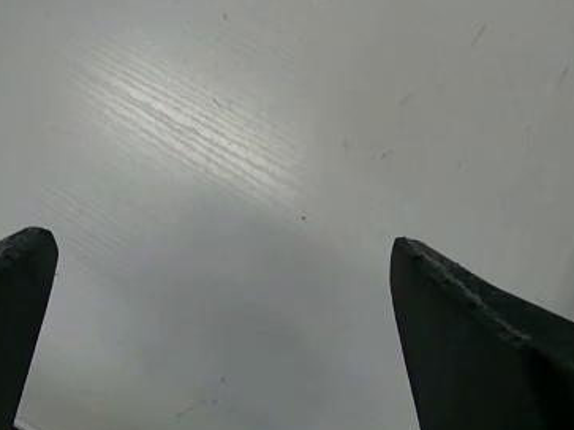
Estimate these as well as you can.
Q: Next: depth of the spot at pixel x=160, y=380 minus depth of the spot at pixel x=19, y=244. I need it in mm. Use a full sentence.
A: The depth offset of the spot at pixel x=160, y=380 relative to the spot at pixel x=19, y=244 is 278 mm.
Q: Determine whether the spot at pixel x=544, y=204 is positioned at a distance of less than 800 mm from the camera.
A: yes
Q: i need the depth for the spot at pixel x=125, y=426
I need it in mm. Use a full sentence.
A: From the viewpoint of this photo, the spot at pixel x=125, y=426 is 407 mm away.
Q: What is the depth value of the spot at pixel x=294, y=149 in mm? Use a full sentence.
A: Seen from the camera, the spot at pixel x=294, y=149 lies at a depth of 410 mm.
